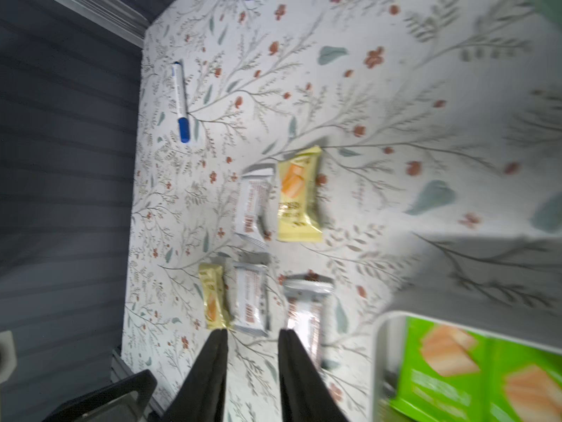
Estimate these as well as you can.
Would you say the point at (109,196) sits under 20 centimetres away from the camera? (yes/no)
no
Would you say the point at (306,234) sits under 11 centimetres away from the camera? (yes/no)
no
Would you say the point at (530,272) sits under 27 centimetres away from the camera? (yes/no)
yes
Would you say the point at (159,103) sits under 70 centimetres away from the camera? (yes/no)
yes
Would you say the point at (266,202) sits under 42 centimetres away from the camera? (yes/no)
yes
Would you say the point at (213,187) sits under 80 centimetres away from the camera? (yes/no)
yes
